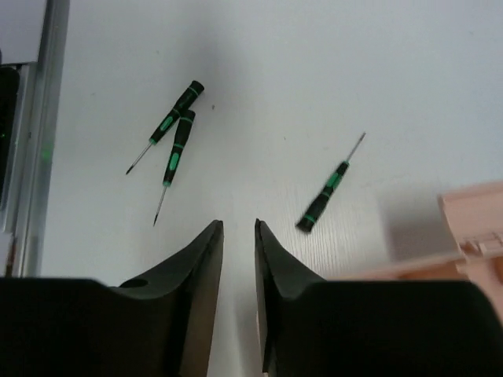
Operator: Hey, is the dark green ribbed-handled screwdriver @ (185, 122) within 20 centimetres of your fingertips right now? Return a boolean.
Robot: false
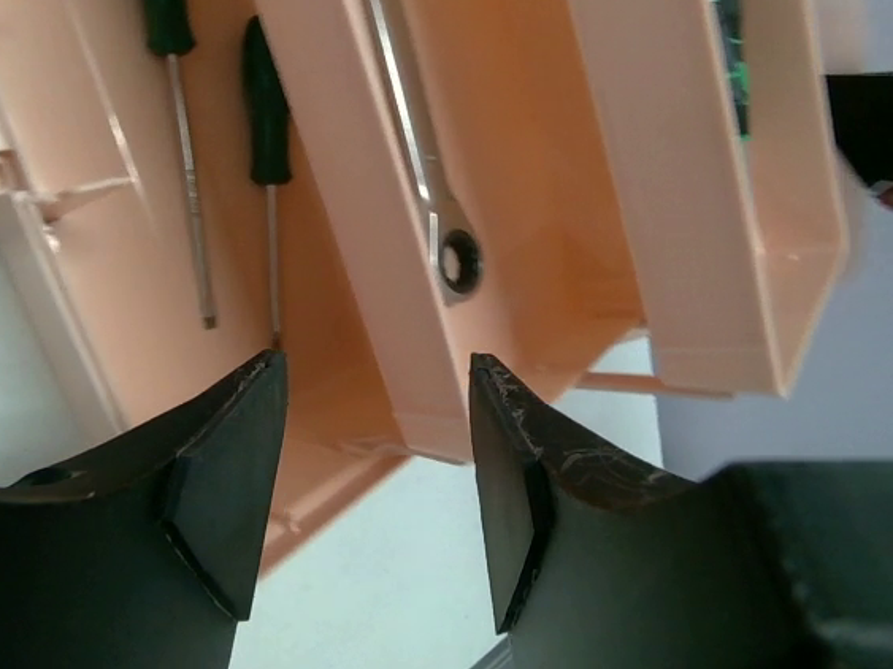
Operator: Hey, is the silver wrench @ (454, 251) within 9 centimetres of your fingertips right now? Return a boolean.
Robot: false
